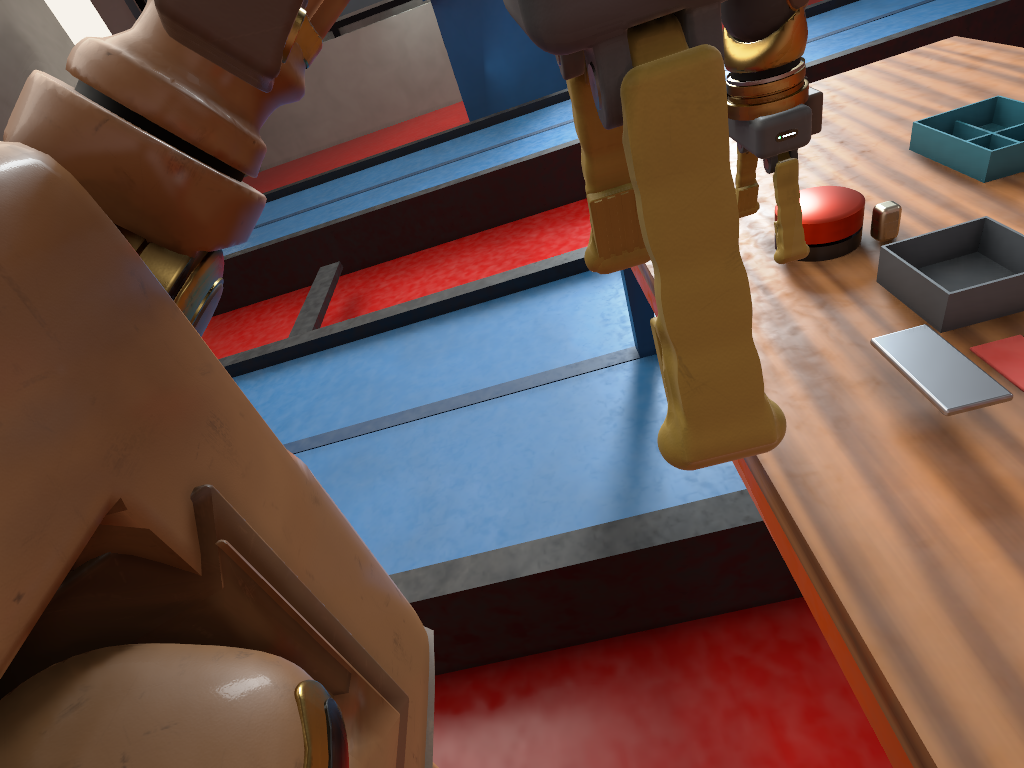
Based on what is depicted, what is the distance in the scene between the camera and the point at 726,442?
0.136 m

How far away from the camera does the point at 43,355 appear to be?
14.7cm

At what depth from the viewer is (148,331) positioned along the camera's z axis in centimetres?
18.7

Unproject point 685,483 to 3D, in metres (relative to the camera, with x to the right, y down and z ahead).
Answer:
(0.392, 0.225, 1.259)

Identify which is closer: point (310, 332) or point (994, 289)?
point (994, 289)

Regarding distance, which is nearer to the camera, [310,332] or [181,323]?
[181,323]

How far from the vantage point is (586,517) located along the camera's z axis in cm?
126.8

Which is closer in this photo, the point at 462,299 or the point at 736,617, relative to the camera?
the point at 736,617

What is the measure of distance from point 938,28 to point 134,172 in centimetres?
395.6

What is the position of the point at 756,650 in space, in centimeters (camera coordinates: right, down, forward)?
(52.5, 57.2, 119.7)

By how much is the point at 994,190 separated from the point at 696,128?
946 millimetres

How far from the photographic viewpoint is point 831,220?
2.395ft

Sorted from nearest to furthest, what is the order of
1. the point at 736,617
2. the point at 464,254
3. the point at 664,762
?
the point at 664,762 → the point at 736,617 → the point at 464,254

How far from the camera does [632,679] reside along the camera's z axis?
4.021ft

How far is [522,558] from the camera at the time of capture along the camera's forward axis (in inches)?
45.80

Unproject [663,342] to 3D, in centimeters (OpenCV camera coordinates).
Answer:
(3.6, -1.0, 13.4)

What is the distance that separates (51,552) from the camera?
13.6 centimetres

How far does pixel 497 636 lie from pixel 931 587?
1010 mm

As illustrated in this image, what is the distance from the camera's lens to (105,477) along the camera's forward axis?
6.14 inches

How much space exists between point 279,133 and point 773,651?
7284mm

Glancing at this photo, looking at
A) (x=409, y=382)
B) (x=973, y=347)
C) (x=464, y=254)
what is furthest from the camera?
(x=464, y=254)

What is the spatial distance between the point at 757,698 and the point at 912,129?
3.563 ft

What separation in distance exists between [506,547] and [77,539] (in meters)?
1.102
